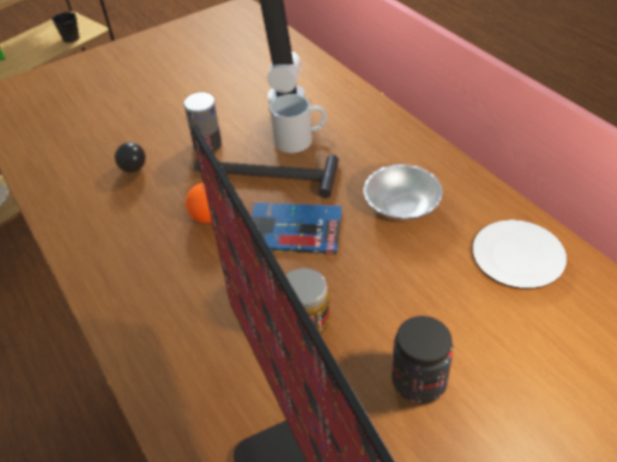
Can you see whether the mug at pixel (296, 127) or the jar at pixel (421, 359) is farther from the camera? the mug
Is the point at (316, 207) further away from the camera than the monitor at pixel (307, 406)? yes
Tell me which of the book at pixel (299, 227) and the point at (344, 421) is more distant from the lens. the book at pixel (299, 227)
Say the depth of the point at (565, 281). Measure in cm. 118.2 centimetres
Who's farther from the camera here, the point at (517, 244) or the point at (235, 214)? the point at (517, 244)
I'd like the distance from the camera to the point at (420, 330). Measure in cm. 98.5 centimetres
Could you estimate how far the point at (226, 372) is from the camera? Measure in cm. 109.0 centimetres
